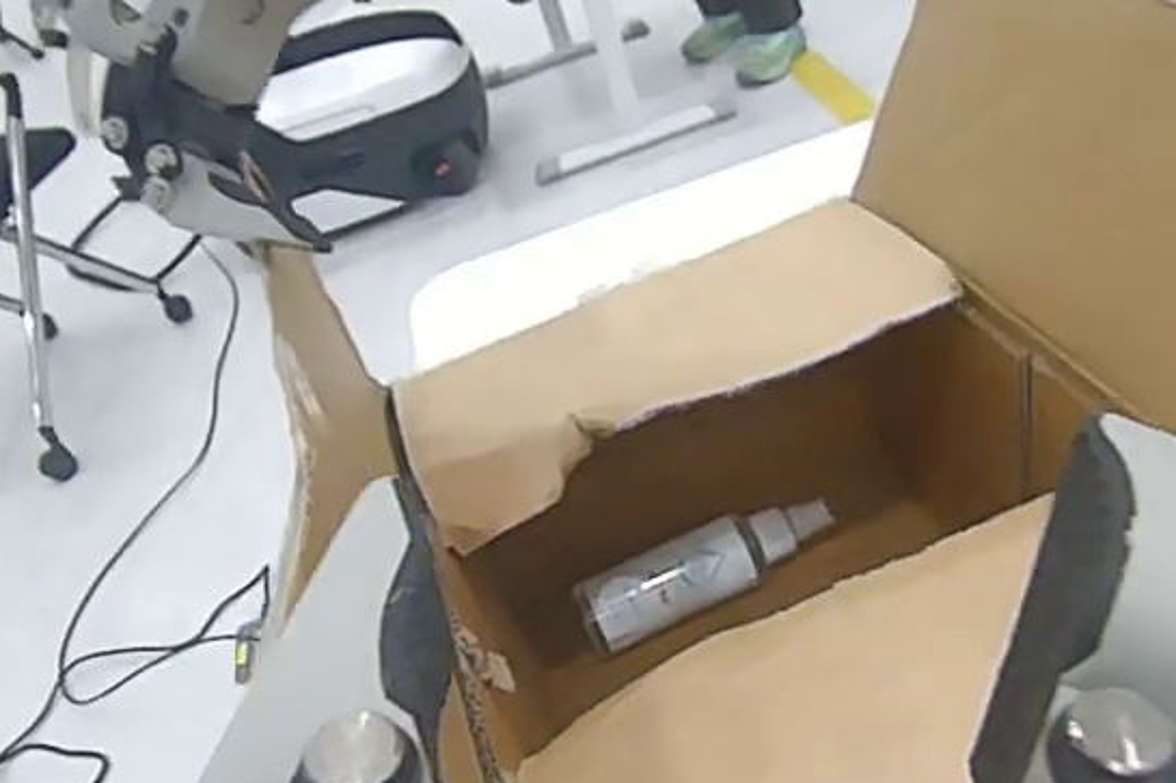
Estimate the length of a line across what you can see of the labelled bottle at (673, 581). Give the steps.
Physical size ≈ 13.7 cm
Edges: (587, 624), (827, 506)
Size in pixels = √((827 - 587)² + (624 - 506)²) = 267 px
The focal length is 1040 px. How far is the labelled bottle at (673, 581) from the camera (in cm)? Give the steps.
Distance from the camera = focal length · physical size / size in pixels = 1040 · 13.7 / 267 = 53.4 cm
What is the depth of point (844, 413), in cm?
57.8
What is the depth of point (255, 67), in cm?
31.3
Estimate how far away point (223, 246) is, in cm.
237.8
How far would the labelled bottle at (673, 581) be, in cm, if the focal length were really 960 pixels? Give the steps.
Distance from the camera = focal length · physical size / size in pixels = 960 · 13.7 / 267 = 49.3 cm
